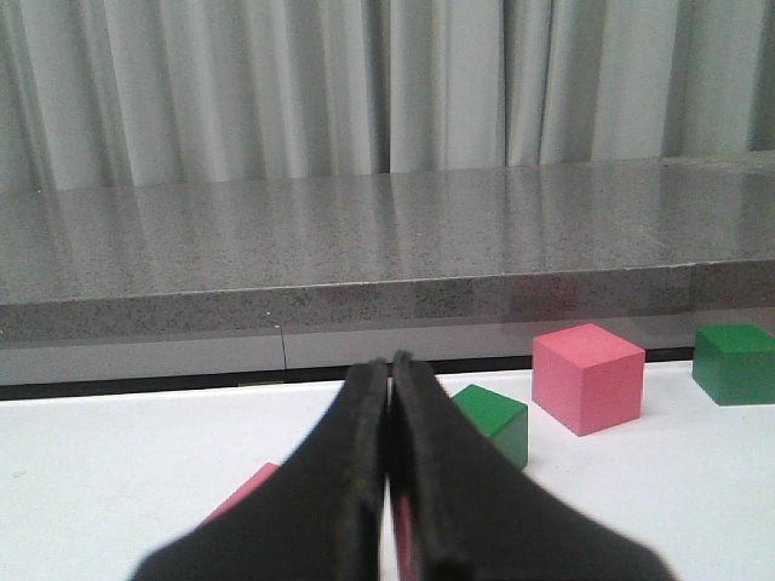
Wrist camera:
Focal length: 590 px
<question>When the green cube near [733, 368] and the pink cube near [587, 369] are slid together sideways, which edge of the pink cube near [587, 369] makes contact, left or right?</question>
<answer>right</answer>
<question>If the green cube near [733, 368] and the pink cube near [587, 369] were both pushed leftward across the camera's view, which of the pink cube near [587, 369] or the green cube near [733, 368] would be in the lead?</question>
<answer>the pink cube</answer>
